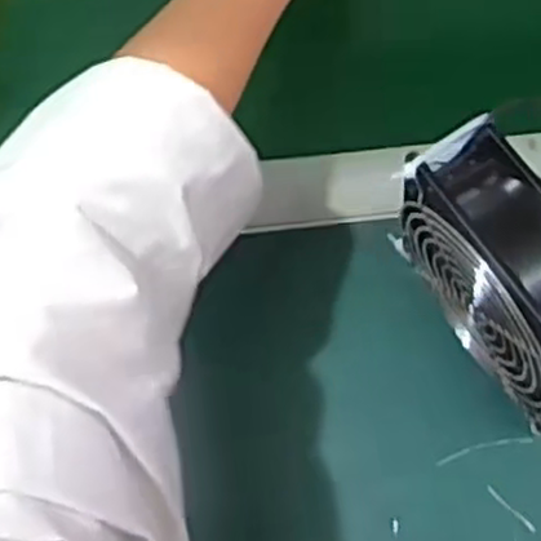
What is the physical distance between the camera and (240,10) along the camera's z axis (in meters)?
0.44

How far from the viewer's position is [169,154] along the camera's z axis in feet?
1.19

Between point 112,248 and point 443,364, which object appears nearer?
point 112,248

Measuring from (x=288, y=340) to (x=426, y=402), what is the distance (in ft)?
0.25

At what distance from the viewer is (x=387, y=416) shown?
17.97 inches

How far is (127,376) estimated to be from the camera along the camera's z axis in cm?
32.7

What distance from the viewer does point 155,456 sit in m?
0.33

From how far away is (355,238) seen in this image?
0.49 meters

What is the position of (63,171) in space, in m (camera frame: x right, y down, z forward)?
(-0.076, -0.038, 0.347)

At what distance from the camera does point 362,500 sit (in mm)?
448

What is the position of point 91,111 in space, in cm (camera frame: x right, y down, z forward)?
(-7.1, -6.4, 36.6)

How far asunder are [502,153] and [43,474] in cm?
21.9

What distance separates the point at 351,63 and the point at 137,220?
29.8 centimetres

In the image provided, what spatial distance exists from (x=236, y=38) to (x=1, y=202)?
5.72 inches

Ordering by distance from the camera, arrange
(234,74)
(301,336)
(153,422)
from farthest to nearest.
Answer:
(301,336), (234,74), (153,422)

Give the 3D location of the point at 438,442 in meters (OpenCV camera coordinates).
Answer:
(0.082, 0.083, 0.449)

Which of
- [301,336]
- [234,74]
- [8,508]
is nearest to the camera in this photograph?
[8,508]

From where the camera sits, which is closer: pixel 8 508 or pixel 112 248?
pixel 8 508

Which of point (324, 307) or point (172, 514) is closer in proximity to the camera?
point (172, 514)

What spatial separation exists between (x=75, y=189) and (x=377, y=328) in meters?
0.19

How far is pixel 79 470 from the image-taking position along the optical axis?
293 mm

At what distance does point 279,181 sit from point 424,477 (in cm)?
18.0

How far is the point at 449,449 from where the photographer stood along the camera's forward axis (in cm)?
44.7
